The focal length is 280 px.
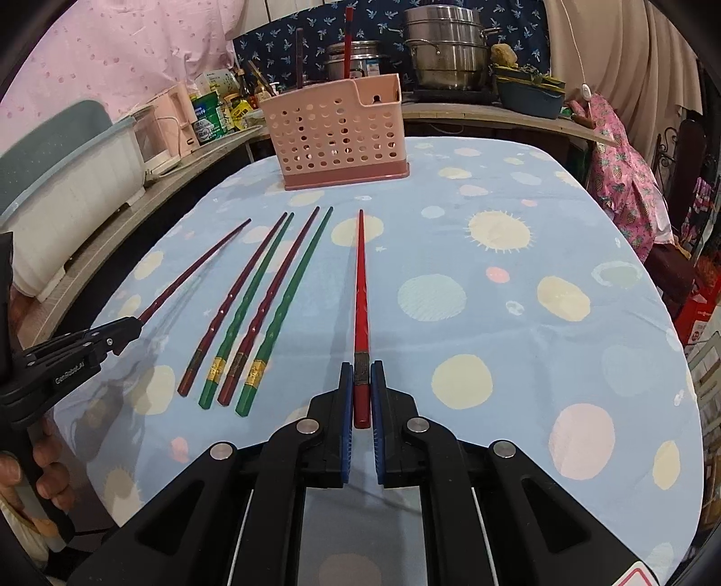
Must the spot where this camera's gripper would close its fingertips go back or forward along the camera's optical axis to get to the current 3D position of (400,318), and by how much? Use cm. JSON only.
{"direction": "forward", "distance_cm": 6.0}

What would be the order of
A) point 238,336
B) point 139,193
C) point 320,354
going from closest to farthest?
point 320,354 < point 238,336 < point 139,193

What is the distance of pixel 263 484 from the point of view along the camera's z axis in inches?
2.08

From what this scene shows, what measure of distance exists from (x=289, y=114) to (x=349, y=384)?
1.160 ft

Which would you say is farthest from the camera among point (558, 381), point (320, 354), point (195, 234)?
point (195, 234)

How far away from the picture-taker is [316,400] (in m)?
0.094

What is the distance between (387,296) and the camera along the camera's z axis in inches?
8.08

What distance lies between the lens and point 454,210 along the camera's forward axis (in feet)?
0.891

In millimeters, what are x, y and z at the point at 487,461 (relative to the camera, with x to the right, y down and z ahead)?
(35, 44, 63)

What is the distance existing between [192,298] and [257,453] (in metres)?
0.234

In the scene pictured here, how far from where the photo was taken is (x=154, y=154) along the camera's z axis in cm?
57.7

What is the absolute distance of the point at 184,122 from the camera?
586 mm

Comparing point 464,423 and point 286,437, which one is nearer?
point 286,437

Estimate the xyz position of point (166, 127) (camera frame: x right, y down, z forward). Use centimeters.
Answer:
(-56.7, -50.7, 53.8)

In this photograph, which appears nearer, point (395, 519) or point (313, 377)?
point (395, 519)

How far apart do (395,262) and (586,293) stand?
0.538ft

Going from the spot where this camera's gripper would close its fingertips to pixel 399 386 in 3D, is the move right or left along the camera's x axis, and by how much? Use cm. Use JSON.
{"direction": "right", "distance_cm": 2.1}

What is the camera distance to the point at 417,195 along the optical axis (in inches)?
12.01

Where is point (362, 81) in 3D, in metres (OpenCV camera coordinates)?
(0.001, -0.310, 0.301)

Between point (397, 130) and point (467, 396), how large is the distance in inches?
12.59

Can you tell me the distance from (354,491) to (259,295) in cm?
17.4

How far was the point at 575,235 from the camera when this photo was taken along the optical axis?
0.714 feet

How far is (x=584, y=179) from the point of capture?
64.7 centimetres

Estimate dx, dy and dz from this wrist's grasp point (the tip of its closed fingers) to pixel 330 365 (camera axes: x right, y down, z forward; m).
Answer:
(-0.021, 0.003, 0.044)

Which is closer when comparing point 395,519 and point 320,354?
point 395,519

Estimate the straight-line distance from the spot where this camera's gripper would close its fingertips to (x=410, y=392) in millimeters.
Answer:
37

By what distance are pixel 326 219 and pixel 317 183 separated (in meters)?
0.112
